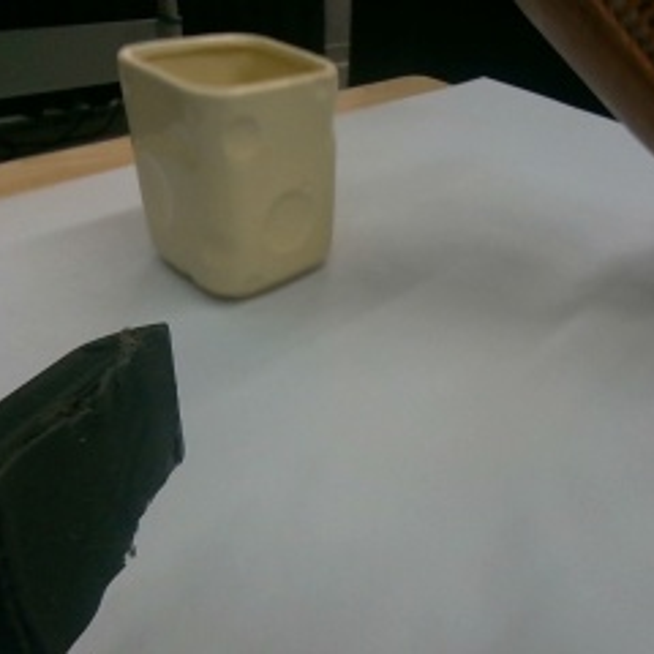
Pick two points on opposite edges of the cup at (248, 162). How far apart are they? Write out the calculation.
Actual span ≈ 10.0 cm
Opposite edges: (136, 173), (334, 155)
Apparent span = √((334 − 136)² + (173 − 155)²) = 199 px
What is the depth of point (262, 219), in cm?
28.7
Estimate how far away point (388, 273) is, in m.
0.35
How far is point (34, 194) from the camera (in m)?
0.38
